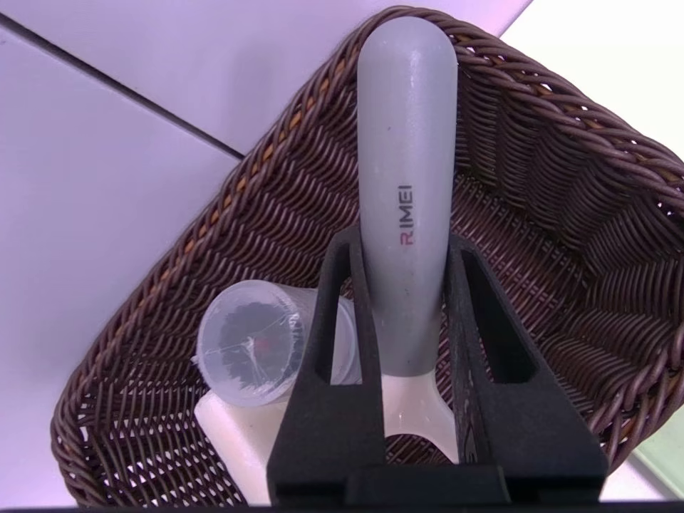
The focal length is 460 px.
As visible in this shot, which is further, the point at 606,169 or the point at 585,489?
the point at 606,169

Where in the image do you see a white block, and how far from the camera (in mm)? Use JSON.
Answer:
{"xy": [236, 435], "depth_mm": 246}

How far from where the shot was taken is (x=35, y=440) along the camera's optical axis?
0.294 meters

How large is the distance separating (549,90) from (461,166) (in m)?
0.099

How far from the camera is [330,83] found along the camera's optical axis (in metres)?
0.218

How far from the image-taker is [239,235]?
0.247m

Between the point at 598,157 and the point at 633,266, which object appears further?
the point at 633,266

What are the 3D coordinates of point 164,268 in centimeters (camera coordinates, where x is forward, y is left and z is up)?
(24.4, 9.2, -0.7)

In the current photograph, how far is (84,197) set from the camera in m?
0.196

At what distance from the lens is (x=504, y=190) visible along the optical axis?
0.255 m

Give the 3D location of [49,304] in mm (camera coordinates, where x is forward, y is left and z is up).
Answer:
(226, 139, -23)

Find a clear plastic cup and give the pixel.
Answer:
(250, 353)

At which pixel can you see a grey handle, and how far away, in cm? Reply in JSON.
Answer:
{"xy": [405, 179], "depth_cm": 10.9}

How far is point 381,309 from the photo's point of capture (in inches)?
4.95

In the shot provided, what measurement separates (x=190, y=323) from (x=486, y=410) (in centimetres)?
22.3

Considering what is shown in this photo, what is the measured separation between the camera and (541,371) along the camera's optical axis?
0.271ft

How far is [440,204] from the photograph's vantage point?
11.4 cm

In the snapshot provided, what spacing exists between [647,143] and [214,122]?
17.5 cm

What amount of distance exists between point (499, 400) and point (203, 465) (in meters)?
0.261

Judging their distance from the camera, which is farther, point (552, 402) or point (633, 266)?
point (633, 266)
